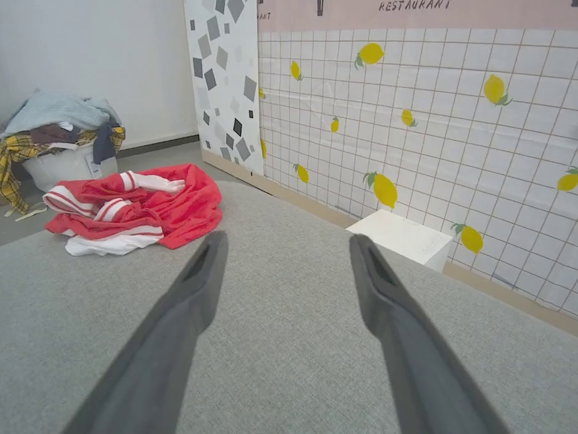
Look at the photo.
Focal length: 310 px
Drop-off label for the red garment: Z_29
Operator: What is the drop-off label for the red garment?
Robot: The drop-off label for the red garment is Z_29.
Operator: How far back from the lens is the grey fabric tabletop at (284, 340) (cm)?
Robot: 25.9 centimetres.
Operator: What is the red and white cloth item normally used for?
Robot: Wearing as clothing
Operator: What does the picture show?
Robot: A gripper's two dark fingers reach over a grey surface with a crumpled red and white garment and a white block, beside a tiled backdrop with lemons and a pile of clothes behind.
